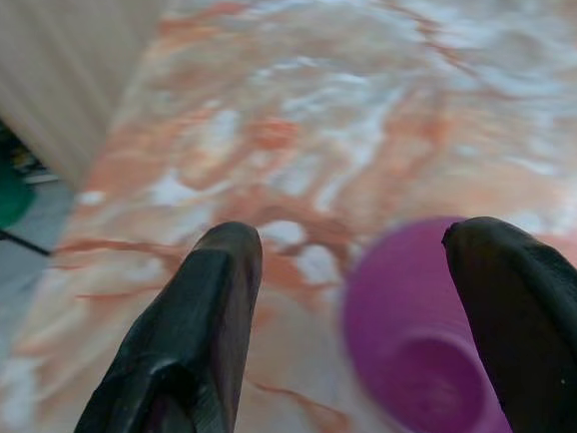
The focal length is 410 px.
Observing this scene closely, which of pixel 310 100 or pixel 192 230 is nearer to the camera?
pixel 192 230

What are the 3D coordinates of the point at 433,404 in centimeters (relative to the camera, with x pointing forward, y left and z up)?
(18.6, -6.9, -8.9)

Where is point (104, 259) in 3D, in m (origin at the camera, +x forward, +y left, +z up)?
(0.285, 0.130, -0.031)

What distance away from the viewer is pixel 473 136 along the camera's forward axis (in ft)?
0.958

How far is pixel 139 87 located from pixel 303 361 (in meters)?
0.350

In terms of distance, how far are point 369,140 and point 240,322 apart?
25.9cm

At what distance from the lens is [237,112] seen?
0.369 m

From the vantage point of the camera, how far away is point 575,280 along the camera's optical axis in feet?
0.217

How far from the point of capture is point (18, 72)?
101.8 cm

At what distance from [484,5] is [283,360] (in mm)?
405

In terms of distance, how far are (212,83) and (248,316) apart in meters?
0.369

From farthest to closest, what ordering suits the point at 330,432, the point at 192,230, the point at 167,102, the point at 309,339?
the point at 167,102 → the point at 192,230 → the point at 309,339 → the point at 330,432

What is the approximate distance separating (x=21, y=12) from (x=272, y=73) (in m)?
0.838

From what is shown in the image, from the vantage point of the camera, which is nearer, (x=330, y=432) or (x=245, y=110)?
(x=330, y=432)

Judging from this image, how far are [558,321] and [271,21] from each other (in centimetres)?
48.5

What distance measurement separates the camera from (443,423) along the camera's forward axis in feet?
0.591

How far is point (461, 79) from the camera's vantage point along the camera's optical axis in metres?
0.336

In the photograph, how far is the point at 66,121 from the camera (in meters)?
1.138

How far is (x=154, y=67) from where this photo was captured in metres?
0.455

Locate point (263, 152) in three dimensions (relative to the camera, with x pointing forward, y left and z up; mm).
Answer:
(326, 20, 52)

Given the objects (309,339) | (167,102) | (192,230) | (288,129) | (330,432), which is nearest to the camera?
(330,432)

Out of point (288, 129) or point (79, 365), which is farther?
point (288, 129)

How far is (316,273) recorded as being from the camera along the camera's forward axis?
0.245 meters
